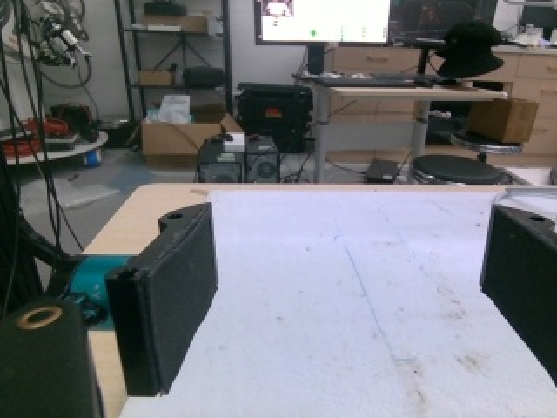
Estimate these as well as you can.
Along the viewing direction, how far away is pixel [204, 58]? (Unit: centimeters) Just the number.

300

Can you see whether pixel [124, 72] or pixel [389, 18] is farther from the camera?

pixel [124, 72]

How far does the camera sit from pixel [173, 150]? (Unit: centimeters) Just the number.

247

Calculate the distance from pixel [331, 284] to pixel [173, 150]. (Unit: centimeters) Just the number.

235

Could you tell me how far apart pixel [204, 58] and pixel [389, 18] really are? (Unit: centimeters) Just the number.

174

